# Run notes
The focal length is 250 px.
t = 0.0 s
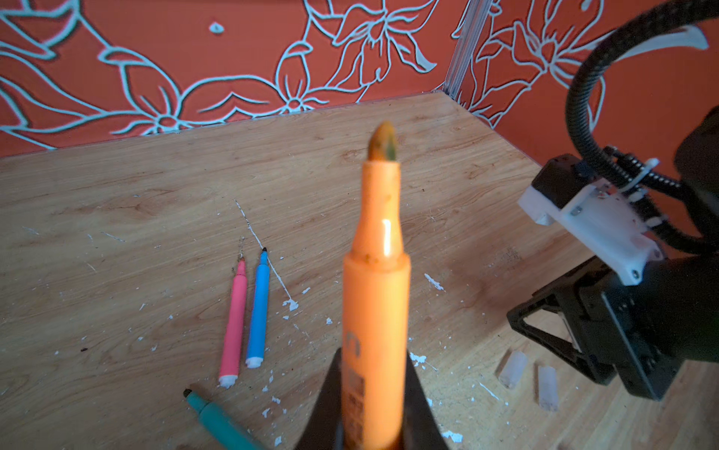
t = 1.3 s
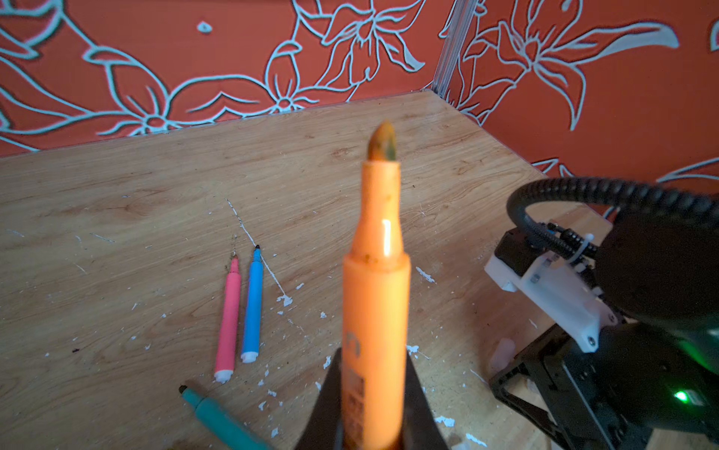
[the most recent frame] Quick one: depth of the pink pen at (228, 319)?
25.2 centimeters
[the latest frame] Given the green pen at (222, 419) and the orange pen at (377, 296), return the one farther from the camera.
The green pen
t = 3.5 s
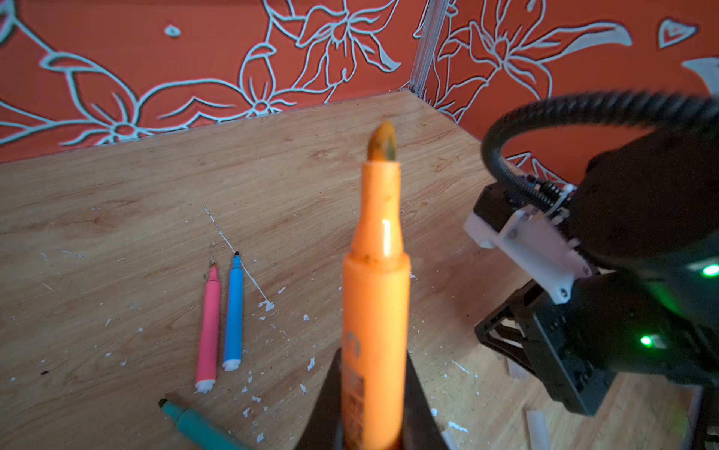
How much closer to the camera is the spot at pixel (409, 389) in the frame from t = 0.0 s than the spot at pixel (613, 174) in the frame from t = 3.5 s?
4.4 centimeters
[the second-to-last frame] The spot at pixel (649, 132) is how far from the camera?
43.8 centimeters
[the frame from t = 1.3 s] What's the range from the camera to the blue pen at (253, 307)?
26.2 centimeters
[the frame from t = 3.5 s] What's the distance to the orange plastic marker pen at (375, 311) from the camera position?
5.0 centimeters
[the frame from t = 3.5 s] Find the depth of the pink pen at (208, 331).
24.7 centimeters
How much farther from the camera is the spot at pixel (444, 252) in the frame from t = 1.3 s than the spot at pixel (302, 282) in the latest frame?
5.2 centimeters
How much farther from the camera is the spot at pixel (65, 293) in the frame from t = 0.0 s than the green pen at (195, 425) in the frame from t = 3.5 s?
5.4 centimeters
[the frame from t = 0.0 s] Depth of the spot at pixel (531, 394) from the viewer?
25.8 centimeters
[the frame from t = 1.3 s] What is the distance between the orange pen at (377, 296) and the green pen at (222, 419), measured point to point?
23.8 centimeters
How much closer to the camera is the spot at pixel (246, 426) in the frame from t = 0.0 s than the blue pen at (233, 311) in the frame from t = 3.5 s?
4.8 centimeters
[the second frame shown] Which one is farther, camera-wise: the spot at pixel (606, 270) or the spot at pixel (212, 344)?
The spot at pixel (212, 344)
